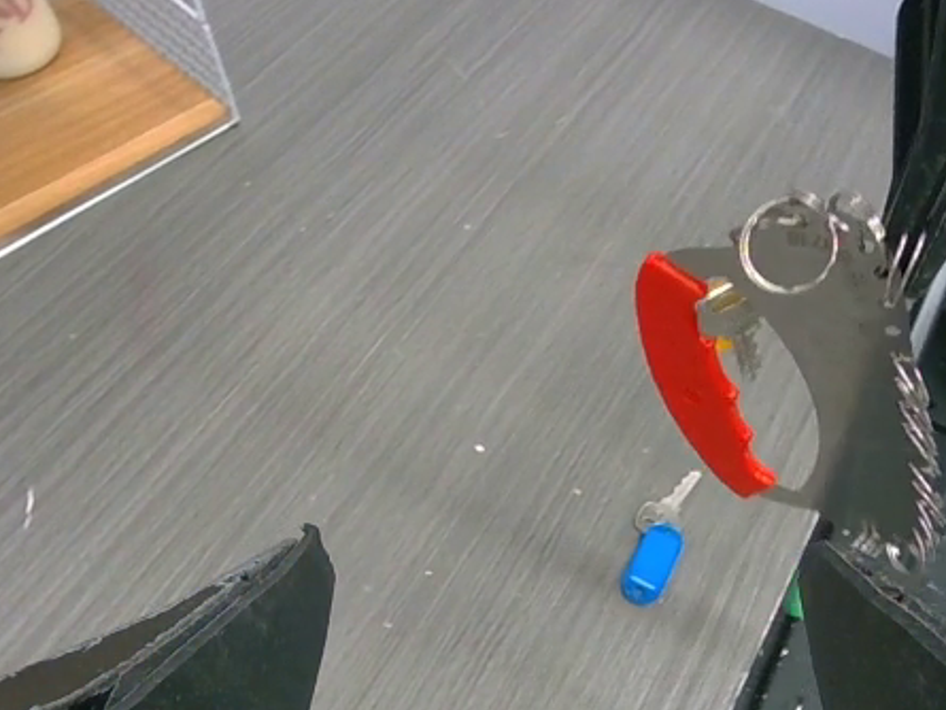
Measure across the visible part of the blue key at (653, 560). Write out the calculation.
Physical size ≈ 4.6 cm
Endpoints: (636, 602), (669, 526)
Apparent size = √((669 - 636)² + (602 - 526)²) = 83 px
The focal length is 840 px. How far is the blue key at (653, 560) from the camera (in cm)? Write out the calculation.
Depth = focal length · physical size / apparent size = 840 · 4.6 / 83 = 46.6 cm
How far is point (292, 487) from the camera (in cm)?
45.8
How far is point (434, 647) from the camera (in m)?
0.424
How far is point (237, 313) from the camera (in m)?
0.511
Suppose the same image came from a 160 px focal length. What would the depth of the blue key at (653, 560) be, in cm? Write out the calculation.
Depth = focal length · physical size / apparent size = 160 · 4.6 / 83 = 8.9 cm
